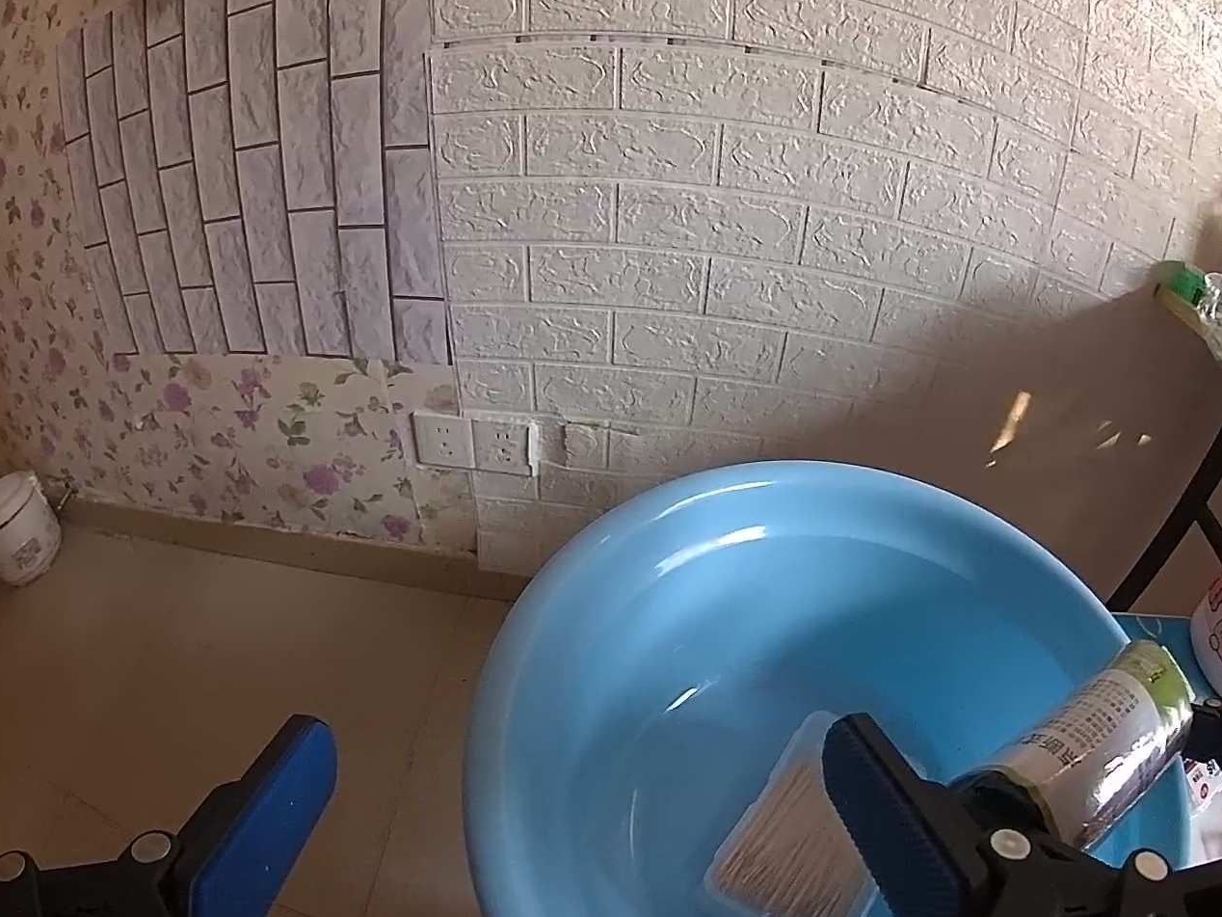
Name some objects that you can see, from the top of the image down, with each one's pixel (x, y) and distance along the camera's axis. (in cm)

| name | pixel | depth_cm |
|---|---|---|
| white wall socket | [441, 440] | 80.0 |
| white wall socket | [504, 445] | 79.0 |

